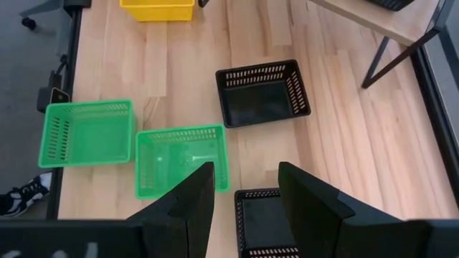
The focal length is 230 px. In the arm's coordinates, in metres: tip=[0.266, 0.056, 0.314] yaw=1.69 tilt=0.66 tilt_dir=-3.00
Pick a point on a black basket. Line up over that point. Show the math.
Black basket: pixel (262, 216)
Where the gripper would land: (236, 192)
Offset right in the picture ~ 0.046 m
Offset up in the picture ~ -0.039 m
Picture right, in the arm's axes = (cos(yaw), sin(yaw)) = (cos(1.69), sin(1.69)) = (-0.119, 0.993)
Picture up, in the arm's axes = (-sin(yaw), cos(yaw)) = (-0.993, -0.119)
Move = offset right * picture right + offset up * picture up = 0.046 * (-0.119, 0.993) + (-0.039) * (-0.993, -0.119) = (0.033, 0.050) m
New position = tip + move = (0.266, 0.056) + (0.033, 0.050) = (0.299, 0.106) m
Length of the move = sqrt(0.033**2 + 0.050**2) = 0.060 m
Lined up before moving (within 0.02 m)? 0.060 >= 0.02, so no
